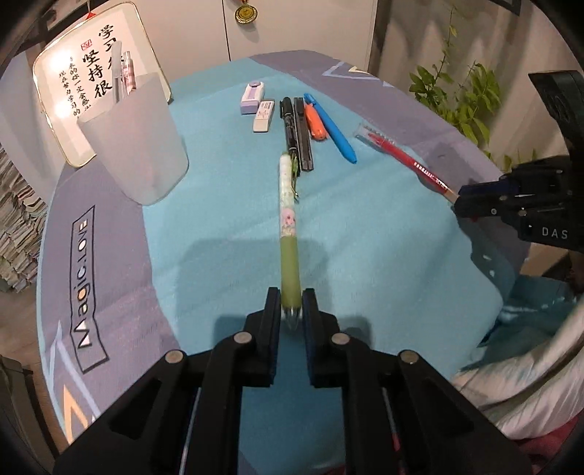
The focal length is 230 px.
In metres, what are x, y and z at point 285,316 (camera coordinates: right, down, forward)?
(-0.004, 0.043, 0.120)

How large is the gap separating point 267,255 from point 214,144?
0.135 meters

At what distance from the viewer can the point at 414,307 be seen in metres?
0.122

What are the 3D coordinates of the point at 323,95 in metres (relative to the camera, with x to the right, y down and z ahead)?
(0.040, -0.192, 0.255)

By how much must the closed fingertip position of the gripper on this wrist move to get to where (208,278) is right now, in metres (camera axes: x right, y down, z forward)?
(-0.053, -0.010, 0.001)

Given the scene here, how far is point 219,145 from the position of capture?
0.200 meters

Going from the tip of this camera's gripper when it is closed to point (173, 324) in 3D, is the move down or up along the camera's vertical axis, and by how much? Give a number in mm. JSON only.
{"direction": "down", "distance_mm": 18}

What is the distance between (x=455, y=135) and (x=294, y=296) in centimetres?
30.3

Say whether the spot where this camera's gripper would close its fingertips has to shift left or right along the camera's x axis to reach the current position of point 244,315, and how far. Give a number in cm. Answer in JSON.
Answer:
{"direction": "left", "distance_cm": 2.8}

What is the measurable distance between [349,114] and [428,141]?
0.327 feet

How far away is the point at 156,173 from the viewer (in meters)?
0.149

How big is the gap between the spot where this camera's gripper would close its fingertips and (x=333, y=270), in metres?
0.030

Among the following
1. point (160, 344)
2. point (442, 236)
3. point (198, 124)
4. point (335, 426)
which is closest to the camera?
point (335, 426)

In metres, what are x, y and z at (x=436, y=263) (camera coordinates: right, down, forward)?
(0.102, 0.018, 0.136)

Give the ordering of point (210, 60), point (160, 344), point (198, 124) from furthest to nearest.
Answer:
1. point (210, 60)
2. point (198, 124)
3. point (160, 344)

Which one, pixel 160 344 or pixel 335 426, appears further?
pixel 160 344

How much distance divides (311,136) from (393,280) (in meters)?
0.153

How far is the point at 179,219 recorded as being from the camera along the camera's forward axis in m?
0.155

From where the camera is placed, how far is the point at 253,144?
198 mm

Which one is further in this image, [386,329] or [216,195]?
[216,195]

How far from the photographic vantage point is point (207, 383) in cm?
5.2

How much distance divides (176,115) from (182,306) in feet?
0.841

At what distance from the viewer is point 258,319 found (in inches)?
3.60

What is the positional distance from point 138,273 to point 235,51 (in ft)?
2.180

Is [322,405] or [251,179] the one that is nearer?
[322,405]

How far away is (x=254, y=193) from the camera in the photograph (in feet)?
0.547

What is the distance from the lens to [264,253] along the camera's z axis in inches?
5.57
